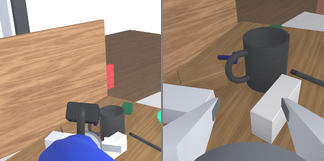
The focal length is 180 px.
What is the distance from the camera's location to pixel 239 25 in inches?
20.05

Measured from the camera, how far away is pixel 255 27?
489 mm

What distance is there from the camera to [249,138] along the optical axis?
22.6cm

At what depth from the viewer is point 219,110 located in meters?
0.267

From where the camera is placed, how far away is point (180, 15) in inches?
24.23

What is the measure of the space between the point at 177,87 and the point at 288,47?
0.564ft

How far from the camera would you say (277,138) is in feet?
0.730

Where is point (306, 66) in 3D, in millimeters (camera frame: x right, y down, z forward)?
(119, -26, 333)

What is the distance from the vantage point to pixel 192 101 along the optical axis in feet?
0.768

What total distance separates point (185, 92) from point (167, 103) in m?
0.027

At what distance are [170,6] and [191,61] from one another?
31.3 cm

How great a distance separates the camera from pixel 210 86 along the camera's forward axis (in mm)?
293

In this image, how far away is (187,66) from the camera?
0.366 metres

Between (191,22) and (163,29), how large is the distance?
10.9 centimetres

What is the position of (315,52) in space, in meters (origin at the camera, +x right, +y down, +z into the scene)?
(0.150, -0.059, 0.369)

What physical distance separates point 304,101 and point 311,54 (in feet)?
0.456

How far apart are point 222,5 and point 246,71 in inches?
20.99

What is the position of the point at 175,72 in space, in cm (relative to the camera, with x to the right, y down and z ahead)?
(-13.3, -1.6, 35.2)
